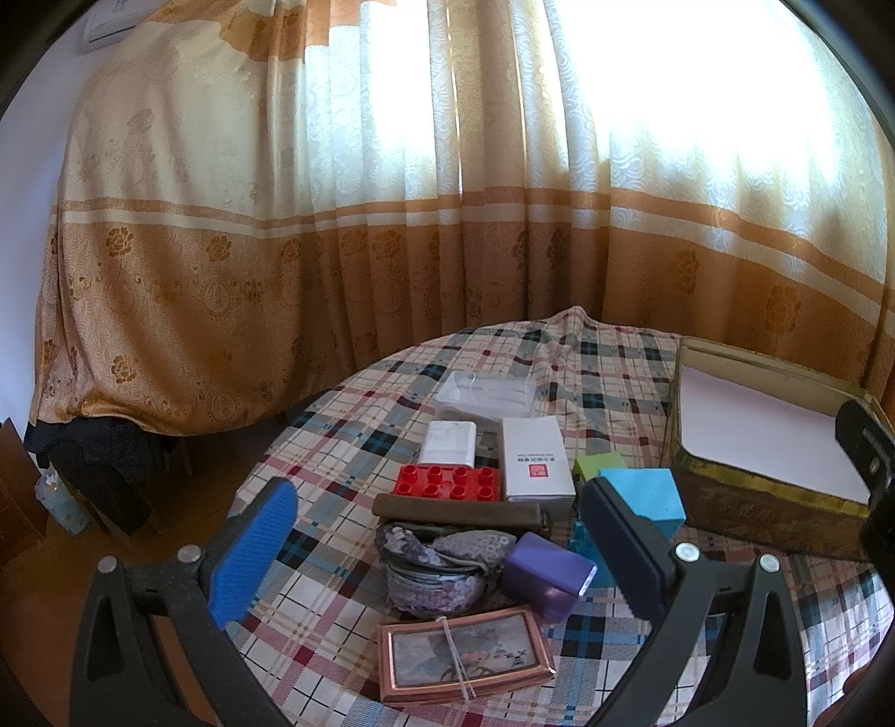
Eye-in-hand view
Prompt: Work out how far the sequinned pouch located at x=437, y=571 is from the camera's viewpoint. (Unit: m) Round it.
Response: I'd estimate 0.14 m.

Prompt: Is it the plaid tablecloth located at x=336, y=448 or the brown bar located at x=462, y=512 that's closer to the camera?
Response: Closer: the brown bar

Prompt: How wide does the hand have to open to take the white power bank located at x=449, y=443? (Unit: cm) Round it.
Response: 4 cm wide.

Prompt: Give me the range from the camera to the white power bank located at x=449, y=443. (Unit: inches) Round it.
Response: That's 9 in.

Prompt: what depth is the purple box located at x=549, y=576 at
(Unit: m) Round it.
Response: Approximately 0.12 m.

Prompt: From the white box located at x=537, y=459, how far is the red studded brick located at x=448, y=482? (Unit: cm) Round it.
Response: 6 cm or so.

